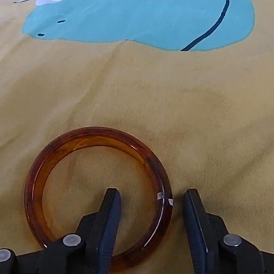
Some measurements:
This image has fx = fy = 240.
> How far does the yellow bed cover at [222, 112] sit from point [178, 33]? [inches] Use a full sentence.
The Euclidean distance from point [178, 33] to the yellow bed cover at [222, 112] measures 4.0in.
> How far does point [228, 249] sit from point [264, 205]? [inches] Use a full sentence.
The Euclidean distance from point [264, 205] to point [228, 249] measures 1.5in.
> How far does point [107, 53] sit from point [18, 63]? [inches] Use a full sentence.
The Euclidean distance from point [18, 63] to point [107, 53] measures 3.8in.
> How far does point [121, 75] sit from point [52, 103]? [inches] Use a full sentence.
The Euclidean distance from point [52, 103] to point [121, 75] measures 2.1in.
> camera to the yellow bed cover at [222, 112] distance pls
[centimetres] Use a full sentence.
The yellow bed cover at [222, 112] lies at roughly 13.1cm from the camera.
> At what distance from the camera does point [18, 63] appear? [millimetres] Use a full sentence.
The z-distance from the camera to point [18, 63] is 203mm.
